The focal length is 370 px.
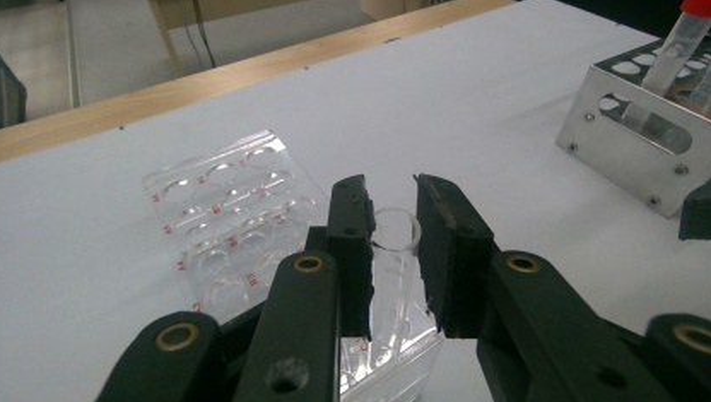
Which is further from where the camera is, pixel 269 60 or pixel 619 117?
pixel 269 60

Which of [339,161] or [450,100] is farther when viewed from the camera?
[450,100]

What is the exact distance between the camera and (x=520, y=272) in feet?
0.230

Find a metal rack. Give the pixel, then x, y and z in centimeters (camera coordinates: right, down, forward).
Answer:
(633, 125), at (20.1, -5.4, 26.7)

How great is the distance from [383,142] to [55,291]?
0.857ft

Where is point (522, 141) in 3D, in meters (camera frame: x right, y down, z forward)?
(0.147, -0.053, 0.328)

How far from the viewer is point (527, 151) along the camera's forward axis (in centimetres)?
31.9

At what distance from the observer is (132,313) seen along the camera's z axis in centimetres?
22.4

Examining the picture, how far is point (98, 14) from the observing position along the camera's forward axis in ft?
7.700

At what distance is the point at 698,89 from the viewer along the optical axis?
0.245m

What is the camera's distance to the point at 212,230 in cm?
18.0

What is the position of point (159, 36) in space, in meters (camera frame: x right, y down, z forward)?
(-1.110, -0.932, 2.088)

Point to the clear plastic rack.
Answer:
(223,209)

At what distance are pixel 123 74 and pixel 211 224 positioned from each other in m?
2.034

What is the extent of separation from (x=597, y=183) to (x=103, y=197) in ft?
1.278

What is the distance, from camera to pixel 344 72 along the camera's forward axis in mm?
413

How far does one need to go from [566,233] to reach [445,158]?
10.8 centimetres

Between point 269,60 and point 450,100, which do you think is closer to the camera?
point 450,100

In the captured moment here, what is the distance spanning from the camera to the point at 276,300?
0.063 metres
